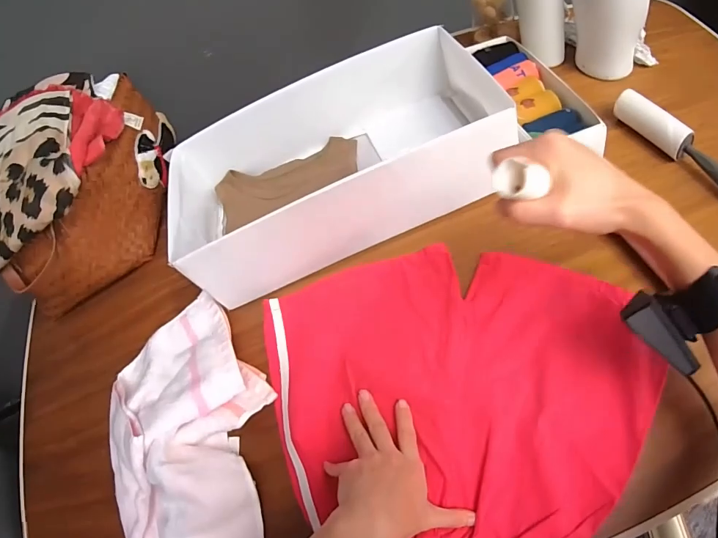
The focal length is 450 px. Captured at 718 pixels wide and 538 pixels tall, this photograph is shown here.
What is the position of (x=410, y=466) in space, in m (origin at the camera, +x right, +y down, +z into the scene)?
(0.039, 0.155, 0.329)

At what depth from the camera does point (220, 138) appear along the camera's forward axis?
1.834 feet

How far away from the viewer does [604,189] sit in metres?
0.240

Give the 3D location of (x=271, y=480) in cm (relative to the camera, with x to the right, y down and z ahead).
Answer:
(-8.7, 20.2, 39.5)

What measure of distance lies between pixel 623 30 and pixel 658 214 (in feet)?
1.300

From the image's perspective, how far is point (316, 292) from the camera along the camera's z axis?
47.4 centimetres

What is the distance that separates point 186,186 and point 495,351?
15.91 inches

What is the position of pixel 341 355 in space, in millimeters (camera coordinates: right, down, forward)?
(-17, 84, 431)

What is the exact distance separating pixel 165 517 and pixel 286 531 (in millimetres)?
123

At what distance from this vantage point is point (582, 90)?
0.518 metres

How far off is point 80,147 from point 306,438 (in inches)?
17.19

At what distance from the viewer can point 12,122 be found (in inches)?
17.46

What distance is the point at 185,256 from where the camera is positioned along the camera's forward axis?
432 millimetres

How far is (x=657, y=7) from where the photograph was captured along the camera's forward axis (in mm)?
594

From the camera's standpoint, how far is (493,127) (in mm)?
401

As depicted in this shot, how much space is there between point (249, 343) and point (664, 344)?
1.319ft

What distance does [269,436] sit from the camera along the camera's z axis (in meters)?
0.420
